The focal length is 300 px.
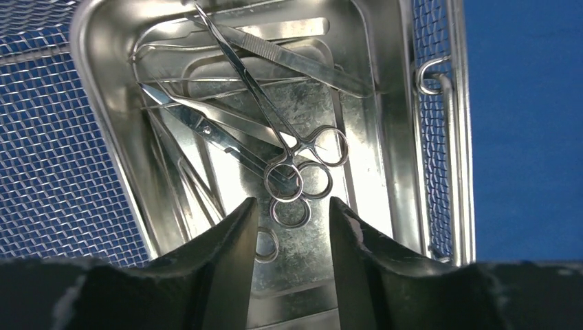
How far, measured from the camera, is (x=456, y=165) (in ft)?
0.486

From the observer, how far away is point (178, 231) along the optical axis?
20.2 centimetres

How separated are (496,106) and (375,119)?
0.307 feet

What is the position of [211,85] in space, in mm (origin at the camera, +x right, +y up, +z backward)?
(-52, 49, -182)

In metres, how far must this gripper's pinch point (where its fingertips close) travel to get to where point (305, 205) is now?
0.059

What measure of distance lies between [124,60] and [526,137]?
0.919 feet

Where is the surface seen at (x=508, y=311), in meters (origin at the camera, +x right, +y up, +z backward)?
(0.022, -0.015, -0.030)

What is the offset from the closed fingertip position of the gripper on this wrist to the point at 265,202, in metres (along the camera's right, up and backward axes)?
(-0.019, -0.006, -0.054)

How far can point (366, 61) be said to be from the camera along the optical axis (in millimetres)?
190

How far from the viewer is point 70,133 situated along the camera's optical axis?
0.184 metres

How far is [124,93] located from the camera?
164mm

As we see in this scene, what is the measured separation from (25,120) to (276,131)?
0.152m

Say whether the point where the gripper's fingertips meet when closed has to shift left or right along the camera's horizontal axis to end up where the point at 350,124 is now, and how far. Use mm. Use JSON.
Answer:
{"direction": "right", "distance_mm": 39}

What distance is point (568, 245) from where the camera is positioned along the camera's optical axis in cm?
25.2

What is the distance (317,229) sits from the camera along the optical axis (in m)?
0.213

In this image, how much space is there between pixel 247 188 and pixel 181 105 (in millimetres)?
67

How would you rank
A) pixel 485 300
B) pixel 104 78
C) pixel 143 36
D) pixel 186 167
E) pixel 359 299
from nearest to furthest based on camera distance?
1. pixel 485 300
2. pixel 359 299
3. pixel 104 78
4. pixel 143 36
5. pixel 186 167

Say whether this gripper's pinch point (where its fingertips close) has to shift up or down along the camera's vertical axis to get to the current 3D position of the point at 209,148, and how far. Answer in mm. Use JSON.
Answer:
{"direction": "up", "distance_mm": 30}

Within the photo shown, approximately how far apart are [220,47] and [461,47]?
128 millimetres

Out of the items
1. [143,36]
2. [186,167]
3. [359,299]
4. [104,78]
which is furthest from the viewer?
[186,167]

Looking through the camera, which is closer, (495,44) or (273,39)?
(273,39)

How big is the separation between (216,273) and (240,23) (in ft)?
0.503

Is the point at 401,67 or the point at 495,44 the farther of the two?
the point at 495,44

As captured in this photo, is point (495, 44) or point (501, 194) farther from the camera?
point (501, 194)

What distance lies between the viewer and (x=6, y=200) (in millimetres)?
188

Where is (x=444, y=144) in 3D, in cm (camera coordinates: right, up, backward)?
(7.5, 1.1, -14.9)

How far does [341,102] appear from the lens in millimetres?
195
